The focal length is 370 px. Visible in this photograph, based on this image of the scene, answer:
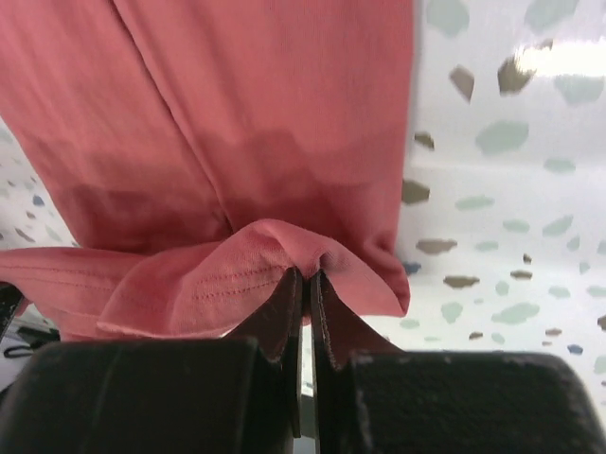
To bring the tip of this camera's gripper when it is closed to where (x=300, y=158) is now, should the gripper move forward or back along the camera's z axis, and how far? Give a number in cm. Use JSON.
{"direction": "forward", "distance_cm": 3.0}

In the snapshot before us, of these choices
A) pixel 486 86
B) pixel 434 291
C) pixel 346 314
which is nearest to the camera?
pixel 346 314

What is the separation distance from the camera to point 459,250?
19.8cm

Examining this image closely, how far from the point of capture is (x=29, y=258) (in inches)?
7.51

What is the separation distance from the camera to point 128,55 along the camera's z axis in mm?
174

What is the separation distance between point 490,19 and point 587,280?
140 mm

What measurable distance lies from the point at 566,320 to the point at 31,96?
0.33 metres

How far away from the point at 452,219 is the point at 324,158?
7.2 centimetres

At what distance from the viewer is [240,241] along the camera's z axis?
0.532 ft

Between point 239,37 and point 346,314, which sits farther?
point 239,37

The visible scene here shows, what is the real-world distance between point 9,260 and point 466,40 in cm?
23.7

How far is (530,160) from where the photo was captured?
154 mm

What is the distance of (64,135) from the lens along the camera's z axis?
8.52 inches

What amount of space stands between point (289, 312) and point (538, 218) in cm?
13.6

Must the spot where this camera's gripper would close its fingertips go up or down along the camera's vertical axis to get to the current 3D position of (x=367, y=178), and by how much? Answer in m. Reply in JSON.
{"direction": "up", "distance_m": 0.043}

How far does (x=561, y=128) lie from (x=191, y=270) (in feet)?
0.56

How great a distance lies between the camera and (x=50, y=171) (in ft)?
0.78

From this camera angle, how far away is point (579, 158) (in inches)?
5.82

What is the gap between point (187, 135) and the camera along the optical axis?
190mm

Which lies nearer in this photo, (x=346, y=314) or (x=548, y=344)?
(x=346, y=314)

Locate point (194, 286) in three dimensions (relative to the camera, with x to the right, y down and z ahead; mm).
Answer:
(-52, 24, 165)

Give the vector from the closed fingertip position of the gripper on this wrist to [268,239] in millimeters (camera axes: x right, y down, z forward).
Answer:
(-16, -15, 7)

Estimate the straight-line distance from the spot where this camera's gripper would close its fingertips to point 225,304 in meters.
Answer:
0.04

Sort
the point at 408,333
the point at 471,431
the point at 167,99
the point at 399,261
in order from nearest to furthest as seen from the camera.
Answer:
the point at 471,431 → the point at 167,99 → the point at 399,261 → the point at 408,333

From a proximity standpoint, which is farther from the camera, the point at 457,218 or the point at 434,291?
the point at 434,291

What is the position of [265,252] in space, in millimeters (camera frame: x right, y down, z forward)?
(-19, 8, 156)

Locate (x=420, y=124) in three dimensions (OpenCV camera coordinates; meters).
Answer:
(0.047, -0.046, 0.158)
